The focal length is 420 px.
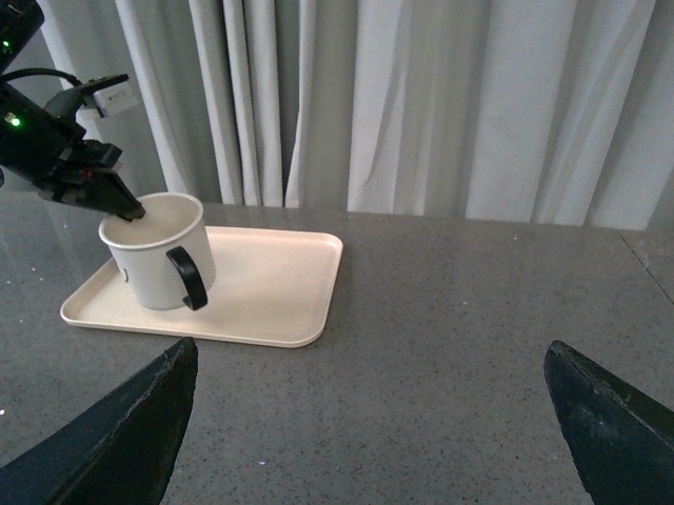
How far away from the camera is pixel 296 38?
22.55 inches

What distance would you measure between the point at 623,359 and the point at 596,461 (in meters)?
0.41

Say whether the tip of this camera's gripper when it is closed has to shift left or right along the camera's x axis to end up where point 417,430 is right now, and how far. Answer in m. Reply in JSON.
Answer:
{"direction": "right", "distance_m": 0.060}

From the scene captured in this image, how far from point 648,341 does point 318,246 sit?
1.330ft

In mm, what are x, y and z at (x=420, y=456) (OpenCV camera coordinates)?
(66, 158, 332)

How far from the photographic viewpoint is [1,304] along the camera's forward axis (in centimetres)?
50.0

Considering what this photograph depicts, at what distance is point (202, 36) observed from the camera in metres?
0.57

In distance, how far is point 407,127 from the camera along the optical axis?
590mm

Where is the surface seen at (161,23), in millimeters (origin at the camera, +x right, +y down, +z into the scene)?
(-254, -339, 601)

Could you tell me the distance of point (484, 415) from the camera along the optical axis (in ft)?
1.19

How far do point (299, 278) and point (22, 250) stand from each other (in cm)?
41.9

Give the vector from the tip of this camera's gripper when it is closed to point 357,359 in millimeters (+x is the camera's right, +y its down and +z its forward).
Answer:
(12, 80, 321)

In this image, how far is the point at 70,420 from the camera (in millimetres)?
364

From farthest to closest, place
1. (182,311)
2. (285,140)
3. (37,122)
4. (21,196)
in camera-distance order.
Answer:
(21,196) → (285,140) → (182,311) → (37,122)

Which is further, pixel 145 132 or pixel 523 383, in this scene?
pixel 145 132

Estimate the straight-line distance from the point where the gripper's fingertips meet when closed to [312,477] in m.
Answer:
0.26

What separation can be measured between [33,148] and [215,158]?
388mm

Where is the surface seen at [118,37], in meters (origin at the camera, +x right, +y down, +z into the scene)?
(-0.330, -0.332, 0.625)

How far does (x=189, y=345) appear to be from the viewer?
9.5 centimetres

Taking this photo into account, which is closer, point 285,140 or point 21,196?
point 285,140

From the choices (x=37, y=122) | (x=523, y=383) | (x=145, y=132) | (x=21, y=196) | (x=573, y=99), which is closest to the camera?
(x=37, y=122)

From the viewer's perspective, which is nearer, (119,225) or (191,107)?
(119,225)

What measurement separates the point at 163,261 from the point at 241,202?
339 mm

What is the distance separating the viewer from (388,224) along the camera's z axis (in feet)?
2.18

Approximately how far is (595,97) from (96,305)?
66.1cm

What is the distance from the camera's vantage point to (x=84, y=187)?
14.28 inches

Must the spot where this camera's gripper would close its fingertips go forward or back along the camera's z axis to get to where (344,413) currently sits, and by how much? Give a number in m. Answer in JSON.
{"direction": "forward", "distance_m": 0.266}
